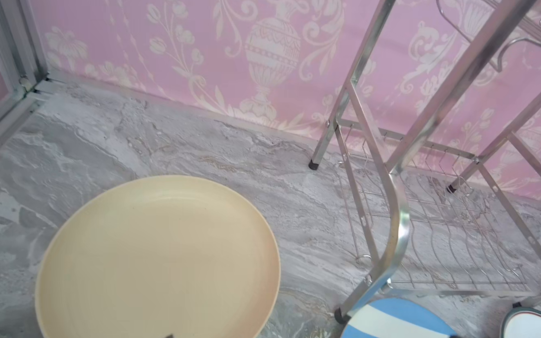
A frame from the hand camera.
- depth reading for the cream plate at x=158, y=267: 28.1 centimeters
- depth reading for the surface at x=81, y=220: 27.8 centimeters
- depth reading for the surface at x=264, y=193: 39.0 centimeters
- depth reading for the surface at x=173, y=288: 27.1 centimeters
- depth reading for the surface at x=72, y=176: 33.6 centimeters
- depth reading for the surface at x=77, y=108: 40.8 centimeters
